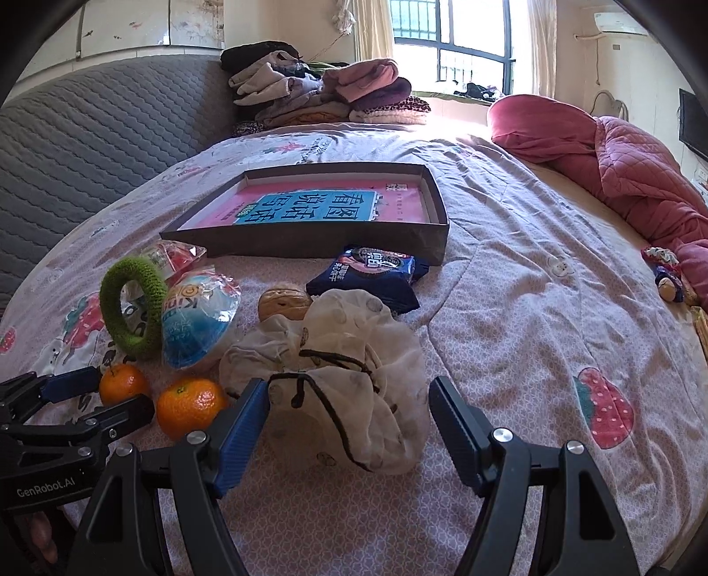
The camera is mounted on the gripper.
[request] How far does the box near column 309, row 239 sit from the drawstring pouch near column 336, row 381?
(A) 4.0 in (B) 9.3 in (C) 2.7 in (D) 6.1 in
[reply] (D)
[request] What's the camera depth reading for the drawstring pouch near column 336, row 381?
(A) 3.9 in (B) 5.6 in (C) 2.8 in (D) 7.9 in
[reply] (A)
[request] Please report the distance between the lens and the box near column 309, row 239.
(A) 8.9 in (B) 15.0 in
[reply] (A)
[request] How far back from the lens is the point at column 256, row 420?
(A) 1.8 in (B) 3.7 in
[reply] (B)
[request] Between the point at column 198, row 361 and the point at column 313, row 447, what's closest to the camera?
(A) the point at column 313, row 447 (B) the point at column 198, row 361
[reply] (A)
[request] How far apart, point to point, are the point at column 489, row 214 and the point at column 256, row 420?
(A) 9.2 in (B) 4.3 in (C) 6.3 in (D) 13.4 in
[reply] (D)
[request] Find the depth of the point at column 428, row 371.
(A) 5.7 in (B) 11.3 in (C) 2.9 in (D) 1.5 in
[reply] (A)
